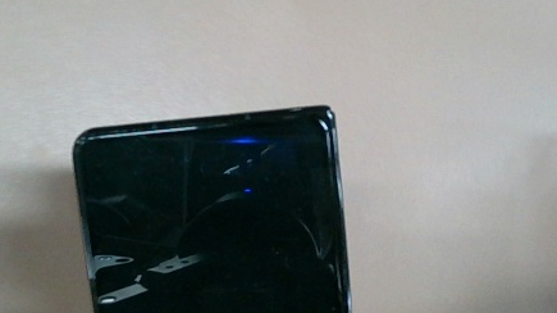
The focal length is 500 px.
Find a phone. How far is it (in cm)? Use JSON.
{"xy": [214, 213], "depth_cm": 13.3}
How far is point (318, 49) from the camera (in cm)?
28.8
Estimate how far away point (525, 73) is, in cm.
36.8
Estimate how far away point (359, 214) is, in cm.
29.5
